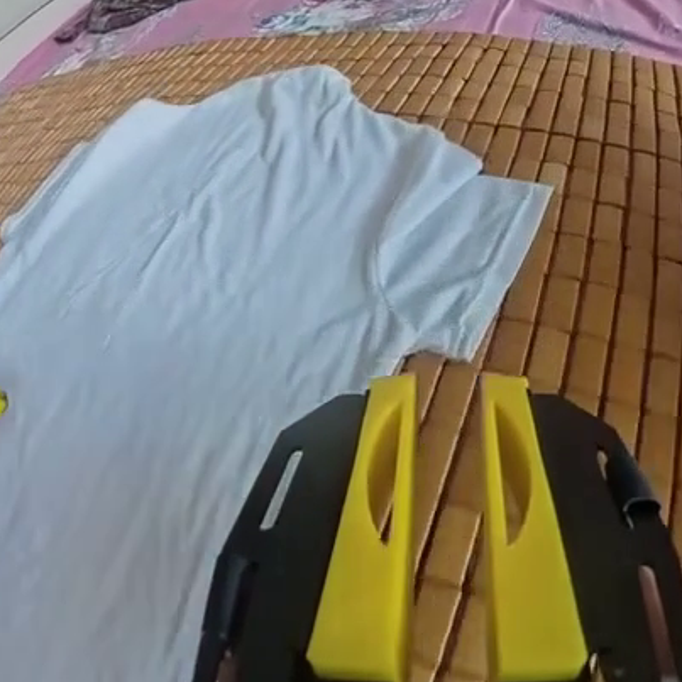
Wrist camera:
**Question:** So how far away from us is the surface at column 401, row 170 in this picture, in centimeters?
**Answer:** 39.4 cm.

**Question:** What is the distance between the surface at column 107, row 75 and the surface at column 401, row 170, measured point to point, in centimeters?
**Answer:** 70.5 cm.

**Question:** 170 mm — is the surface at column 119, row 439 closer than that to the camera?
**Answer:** No.

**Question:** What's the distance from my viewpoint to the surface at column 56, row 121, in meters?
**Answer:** 0.719 m.

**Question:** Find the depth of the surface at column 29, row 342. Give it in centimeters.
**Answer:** 41.5 cm.

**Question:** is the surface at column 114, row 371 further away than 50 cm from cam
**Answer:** No.

